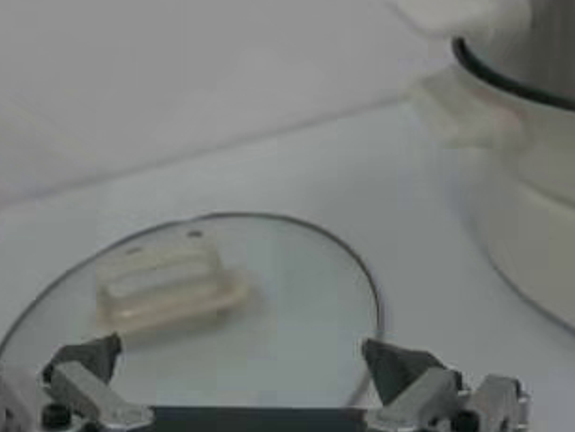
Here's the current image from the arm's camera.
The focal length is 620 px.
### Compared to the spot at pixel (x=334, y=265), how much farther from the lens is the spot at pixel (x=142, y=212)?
12.0 cm.

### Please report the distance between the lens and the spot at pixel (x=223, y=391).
38.4 cm.

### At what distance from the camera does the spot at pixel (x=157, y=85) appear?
62.3 cm.

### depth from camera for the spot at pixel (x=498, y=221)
39.6 cm.

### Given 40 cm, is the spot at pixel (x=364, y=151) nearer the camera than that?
No.

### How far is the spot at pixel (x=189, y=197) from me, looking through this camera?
59.0 cm.

